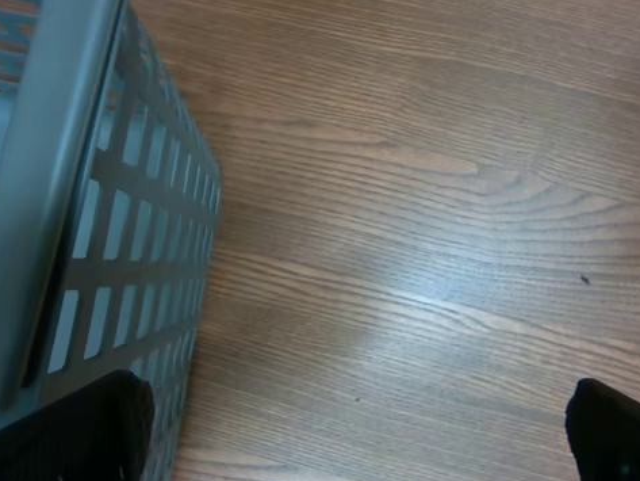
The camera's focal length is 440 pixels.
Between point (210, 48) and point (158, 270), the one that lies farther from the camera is point (210, 48).
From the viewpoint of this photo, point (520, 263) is 363 millimeters away.
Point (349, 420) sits 362 millimeters from the camera.
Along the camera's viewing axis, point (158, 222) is 212 millimeters out.
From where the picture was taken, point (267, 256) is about 379 millimeters away.
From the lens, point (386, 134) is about 380 millimeters away.
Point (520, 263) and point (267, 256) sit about 216 millimeters from each other.
